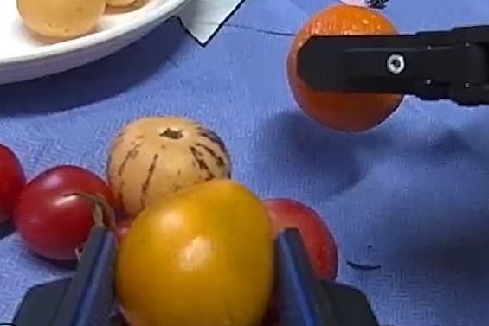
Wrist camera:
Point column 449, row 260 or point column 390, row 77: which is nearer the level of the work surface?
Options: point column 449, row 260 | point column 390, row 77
point column 449, row 260
